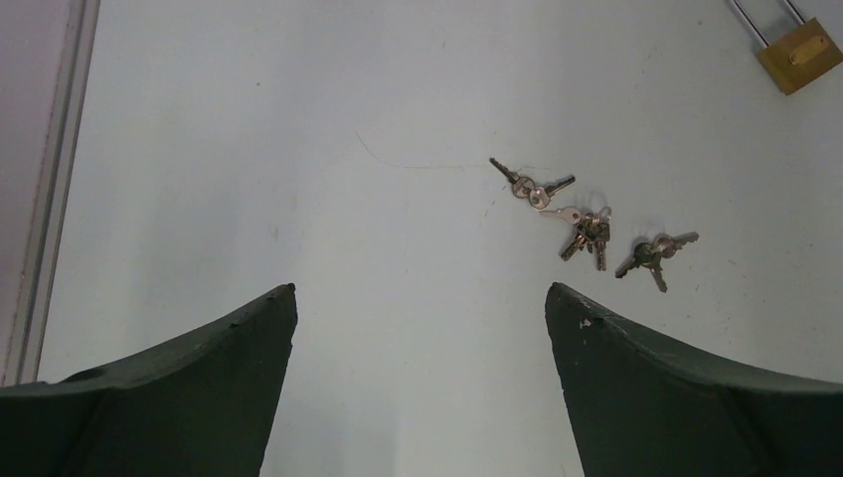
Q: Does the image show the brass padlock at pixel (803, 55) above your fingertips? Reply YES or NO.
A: YES
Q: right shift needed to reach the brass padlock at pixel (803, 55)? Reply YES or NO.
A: YES
